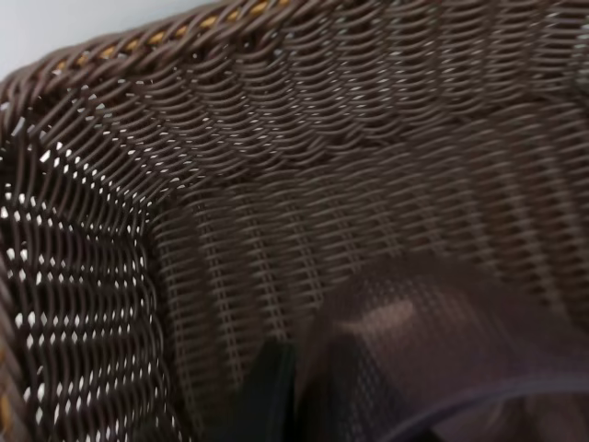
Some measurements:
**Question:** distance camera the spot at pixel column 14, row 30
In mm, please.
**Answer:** 330 millimeters

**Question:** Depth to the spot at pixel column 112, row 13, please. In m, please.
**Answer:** 0.320 meters

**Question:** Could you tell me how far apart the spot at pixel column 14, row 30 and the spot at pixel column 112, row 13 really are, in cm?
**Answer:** 6.2 centimeters

